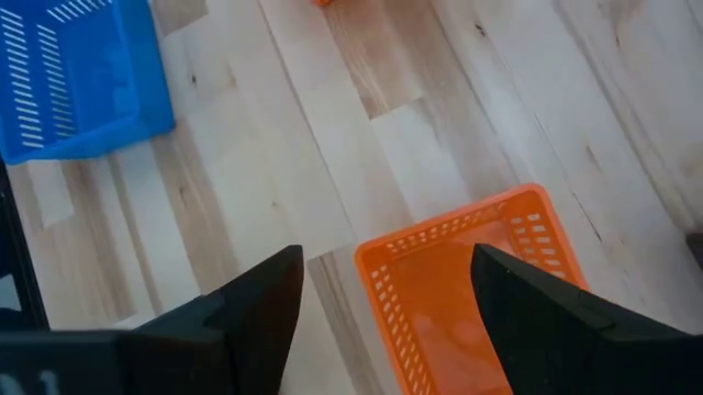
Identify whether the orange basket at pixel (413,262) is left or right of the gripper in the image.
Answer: right
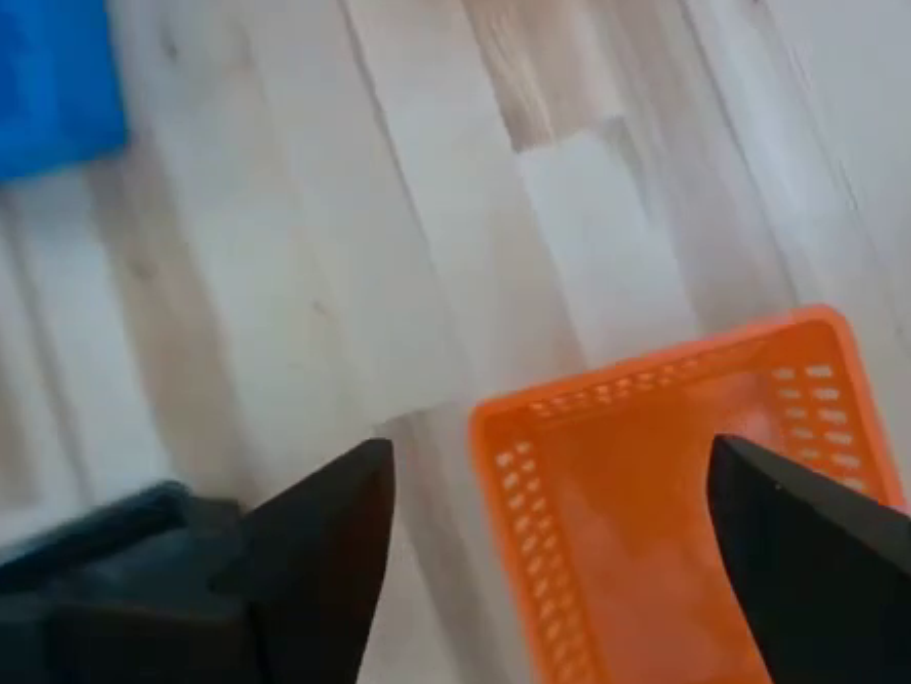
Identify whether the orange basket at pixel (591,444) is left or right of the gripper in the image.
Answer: right
